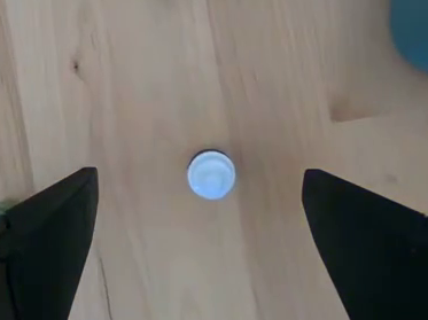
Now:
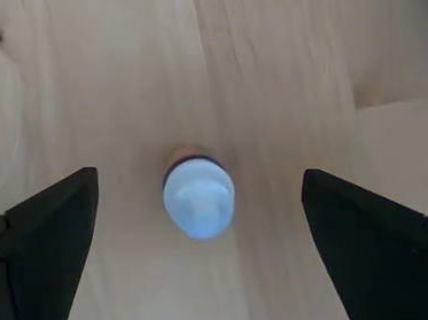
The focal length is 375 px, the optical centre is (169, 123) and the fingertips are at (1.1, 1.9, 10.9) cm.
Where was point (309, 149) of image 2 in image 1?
[296, 149]
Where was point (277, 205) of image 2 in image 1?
[271, 189]
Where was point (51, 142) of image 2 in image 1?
[108, 140]
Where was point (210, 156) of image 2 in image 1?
[221, 150]
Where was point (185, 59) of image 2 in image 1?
[205, 84]
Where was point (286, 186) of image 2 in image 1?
[278, 175]
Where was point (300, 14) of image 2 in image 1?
[290, 54]
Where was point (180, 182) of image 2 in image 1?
[199, 168]
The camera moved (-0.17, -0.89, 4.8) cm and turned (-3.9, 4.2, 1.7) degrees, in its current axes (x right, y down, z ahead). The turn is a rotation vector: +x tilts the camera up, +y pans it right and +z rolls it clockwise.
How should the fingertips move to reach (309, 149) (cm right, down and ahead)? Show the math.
Match in image 1: (296, 149)
Lens distortion: small
With the camera's turn undone = (296, 149) rotated by (3.9, -4.2, -1.7) degrees = (266, 120)
Disparity in x = 266 - 309 = -43 px
Pixels from centre = 266 - 169 = 97 px
Depth = (focal length * move right - pixels from centre * move ahead) / disparity = (375 * (-0.17) - 97 * 4.8) / (-43) = (-63.75 - 465.6) / (-43) = -529.35 / (-43) = 12.3 cm
Right of the camera = (x - centre x) * depth / focal length = (309 - 169) * 12.3 / 375 = 4.6 cm
Down from the camera = (y - centre y) * depth / focal length = (149 - 123) * 12.3 / 375 = 0.9 cm
From the fingertips = (right, down, depth) - fingertips = (4.6, 0.9, 12.3) - (1.1, 1.9, 10.9) = (3.5, -1.0, 1.4) cm
Is that point where the fingertips would close? no
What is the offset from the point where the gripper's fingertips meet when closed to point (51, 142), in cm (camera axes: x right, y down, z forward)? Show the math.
Match in image 1: (108, 140)
Lens distortion: small
With the camera's turn undone = (108, 140) rotated by (3.9, -4.2, -1.7) degrees = (80, 117)
Disparity in x = 80 - 51 = 29 px
Pixels from centre = 80 - 169 = -89 px
Depth = (focal length * move right - pixels from centre * move ahead) / disparity = (375 * (-0.17) - (-89) * 4.8) / 29 = (-63.75 - (-427.2)) / 29 = 363.45 / 29 = 12.5 cm
Right of the camera = (x - centre x) * depth / focal length = (51 - 169) * 12.5 / 375 = -3.9 cm
Down from the camera = (y - centre y) * depth / focal length = (142 - 123) * 12.5 / 375 = 0.6 cm
From the fingertips = (right, down, depth) - fingertips = (-3.9, 0.6, 12.5) - (1.1, 1.9, 10.9) = (-5.0, -1.3, 1.6) cm
Is that point where the fingertips would close? no
